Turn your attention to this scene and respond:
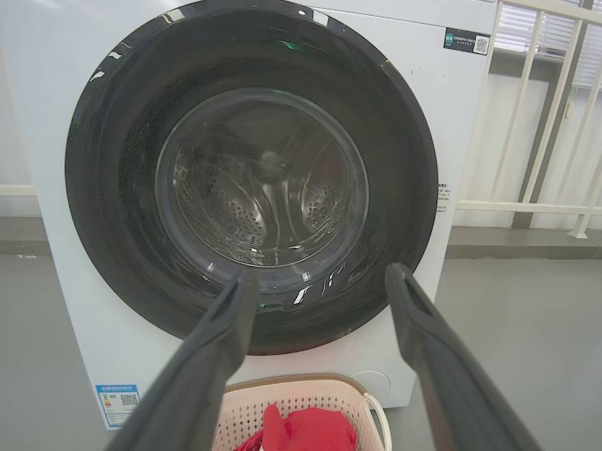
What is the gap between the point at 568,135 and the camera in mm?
1478

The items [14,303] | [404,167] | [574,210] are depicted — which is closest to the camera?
[404,167]

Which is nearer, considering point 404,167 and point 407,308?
point 407,308

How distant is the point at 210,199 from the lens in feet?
1.651

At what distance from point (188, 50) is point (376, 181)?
10.81 inches

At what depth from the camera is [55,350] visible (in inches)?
32.76

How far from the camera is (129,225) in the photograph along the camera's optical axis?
0.445 meters

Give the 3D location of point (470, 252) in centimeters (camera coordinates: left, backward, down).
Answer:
(-78.6, -140.3, 12.7)

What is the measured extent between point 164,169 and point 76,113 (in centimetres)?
11.2

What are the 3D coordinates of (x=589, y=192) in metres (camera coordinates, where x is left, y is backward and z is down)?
(-1.494, -1.490, -0.176)

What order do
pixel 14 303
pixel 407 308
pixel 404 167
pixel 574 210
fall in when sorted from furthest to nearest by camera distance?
1. pixel 574 210
2. pixel 14 303
3. pixel 404 167
4. pixel 407 308

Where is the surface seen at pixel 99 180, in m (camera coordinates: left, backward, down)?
(0.243, -0.413, -0.054)

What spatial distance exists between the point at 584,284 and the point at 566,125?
0.801m

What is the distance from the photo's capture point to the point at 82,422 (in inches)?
25.00

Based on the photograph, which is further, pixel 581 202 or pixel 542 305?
pixel 581 202

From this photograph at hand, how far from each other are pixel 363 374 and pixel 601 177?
1.733 meters

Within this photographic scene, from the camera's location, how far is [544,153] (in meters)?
1.506

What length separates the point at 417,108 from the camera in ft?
1.292

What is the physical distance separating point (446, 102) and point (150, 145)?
398 mm

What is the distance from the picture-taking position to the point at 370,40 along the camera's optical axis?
40.4 centimetres

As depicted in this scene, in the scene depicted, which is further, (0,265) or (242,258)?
(0,265)

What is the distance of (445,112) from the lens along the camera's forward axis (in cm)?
43.8

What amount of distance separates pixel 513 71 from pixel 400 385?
145.2 centimetres
